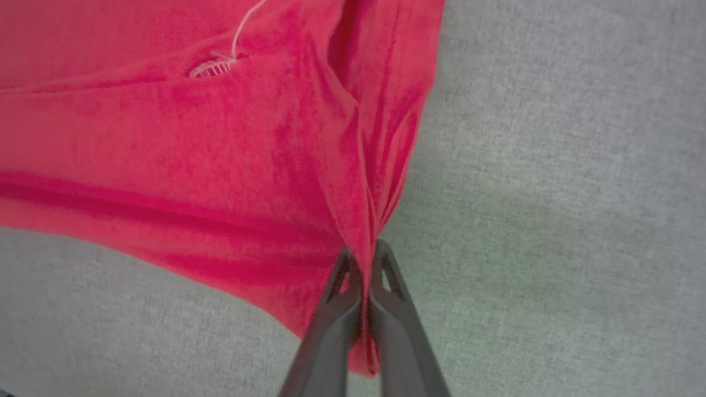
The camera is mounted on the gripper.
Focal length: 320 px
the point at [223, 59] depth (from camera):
13.6 cm
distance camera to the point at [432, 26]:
12.8 cm
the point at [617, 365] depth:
13.3 cm
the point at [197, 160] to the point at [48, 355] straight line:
14.4 cm
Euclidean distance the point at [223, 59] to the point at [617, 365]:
21.6 cm
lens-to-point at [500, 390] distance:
13.9 cm
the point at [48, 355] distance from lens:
16.8 cm
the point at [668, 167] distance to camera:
12.9 cm
